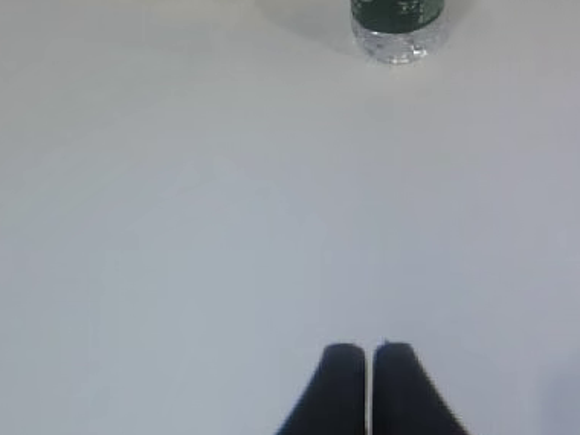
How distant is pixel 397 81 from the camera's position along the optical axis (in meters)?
0.467

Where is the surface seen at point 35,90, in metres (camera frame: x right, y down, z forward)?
(-0.162, -0.081, 0.498)

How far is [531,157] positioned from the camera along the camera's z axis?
0.419 meters

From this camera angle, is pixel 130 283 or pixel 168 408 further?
pixel 130 283

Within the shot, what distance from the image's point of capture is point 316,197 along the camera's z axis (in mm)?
421

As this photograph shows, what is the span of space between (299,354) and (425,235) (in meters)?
0.093

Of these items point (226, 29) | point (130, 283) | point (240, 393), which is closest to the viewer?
point (240, 393)

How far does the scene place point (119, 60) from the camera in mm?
508

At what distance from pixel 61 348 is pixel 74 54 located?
22.1 cm

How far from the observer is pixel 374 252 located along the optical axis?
0.394 metres

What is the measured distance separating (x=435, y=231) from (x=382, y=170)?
0.052 meters

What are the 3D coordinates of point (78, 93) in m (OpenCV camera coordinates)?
(-0.134, -0.079, 0.493)

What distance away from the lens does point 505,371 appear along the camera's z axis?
34.7 cm

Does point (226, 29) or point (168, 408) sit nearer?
point (168, 408)

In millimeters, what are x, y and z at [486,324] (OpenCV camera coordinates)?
(96, 52, 362)

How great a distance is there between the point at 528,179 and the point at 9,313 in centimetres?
28.4

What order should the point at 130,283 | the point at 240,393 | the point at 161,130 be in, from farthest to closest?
the point at 161,130 > the point at 130,283 > the point at 240,393

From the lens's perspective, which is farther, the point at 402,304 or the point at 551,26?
the point at 551,26

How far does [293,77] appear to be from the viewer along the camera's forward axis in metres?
0.480

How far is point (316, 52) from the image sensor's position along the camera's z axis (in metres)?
0.492

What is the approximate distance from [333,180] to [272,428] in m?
0.145

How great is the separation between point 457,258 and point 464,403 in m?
0.078

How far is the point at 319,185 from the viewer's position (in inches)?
16.75
